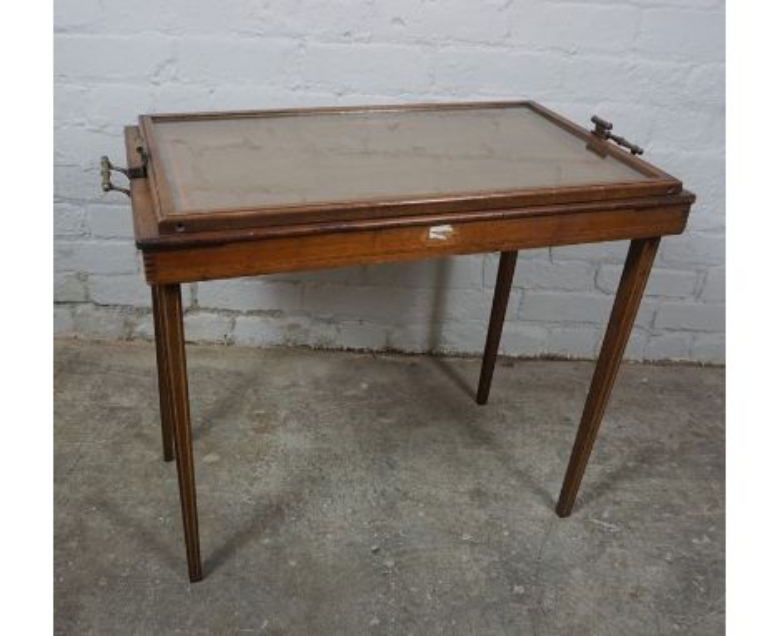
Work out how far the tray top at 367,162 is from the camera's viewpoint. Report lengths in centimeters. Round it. Approximately 141cm.
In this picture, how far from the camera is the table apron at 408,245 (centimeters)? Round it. Maybe 131cm.
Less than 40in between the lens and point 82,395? no
